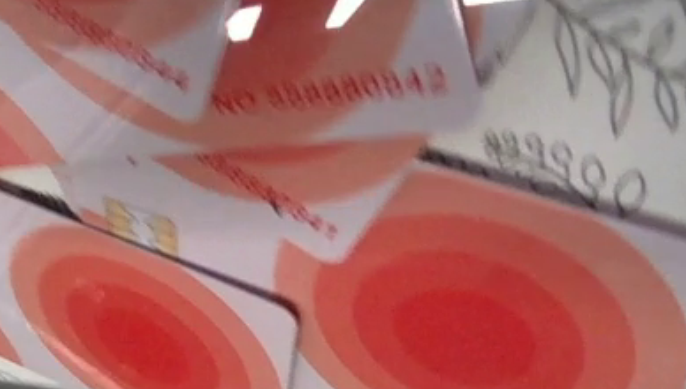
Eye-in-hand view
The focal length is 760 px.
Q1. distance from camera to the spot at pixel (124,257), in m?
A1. 0.114 m

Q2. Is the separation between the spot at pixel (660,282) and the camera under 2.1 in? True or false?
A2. False

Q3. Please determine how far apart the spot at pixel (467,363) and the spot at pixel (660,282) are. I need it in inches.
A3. 1.1 in

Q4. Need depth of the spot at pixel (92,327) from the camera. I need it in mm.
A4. 131 mm

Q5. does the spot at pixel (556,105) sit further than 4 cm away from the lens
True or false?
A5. True

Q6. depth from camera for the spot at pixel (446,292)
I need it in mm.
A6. 95 mm

